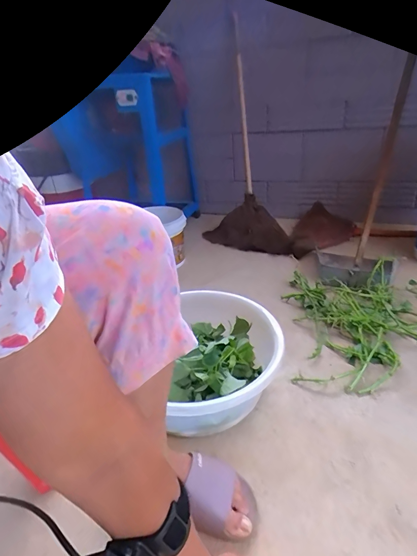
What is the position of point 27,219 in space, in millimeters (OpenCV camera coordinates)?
(-97, -31, 187)

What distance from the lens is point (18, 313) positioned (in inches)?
7.57

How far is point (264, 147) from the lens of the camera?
142.2cm

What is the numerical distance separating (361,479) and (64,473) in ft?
1.56

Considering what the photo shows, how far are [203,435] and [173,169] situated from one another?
3.523ft

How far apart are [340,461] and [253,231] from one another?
87.8cm

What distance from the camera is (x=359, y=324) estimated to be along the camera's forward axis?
2.652ft

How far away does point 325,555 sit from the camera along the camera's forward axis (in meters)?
0.46

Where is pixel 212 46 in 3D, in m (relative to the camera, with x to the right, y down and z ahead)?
(0.015, -0.919, 1.386)

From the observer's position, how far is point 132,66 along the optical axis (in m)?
1.19

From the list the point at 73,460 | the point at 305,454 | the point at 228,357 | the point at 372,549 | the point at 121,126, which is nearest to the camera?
the point at 73,460

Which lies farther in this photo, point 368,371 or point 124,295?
point 368,371

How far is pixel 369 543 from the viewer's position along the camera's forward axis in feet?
1.53

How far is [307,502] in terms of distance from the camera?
20.29 inches

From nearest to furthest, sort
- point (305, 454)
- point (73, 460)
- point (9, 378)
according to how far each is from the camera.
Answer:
point (9, 378), point (73, 460), point (305, 454)

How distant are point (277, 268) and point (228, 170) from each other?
615 mm

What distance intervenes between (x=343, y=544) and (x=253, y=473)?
150 mm

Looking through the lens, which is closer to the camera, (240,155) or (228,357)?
(228,357)

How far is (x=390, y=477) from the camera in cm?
53.3

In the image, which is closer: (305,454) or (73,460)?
(73,460)

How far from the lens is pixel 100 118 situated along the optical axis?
1.25m

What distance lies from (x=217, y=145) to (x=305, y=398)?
46.50 inches

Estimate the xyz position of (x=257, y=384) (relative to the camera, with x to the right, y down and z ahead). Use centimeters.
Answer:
(8.2, 17.8, 58.5)
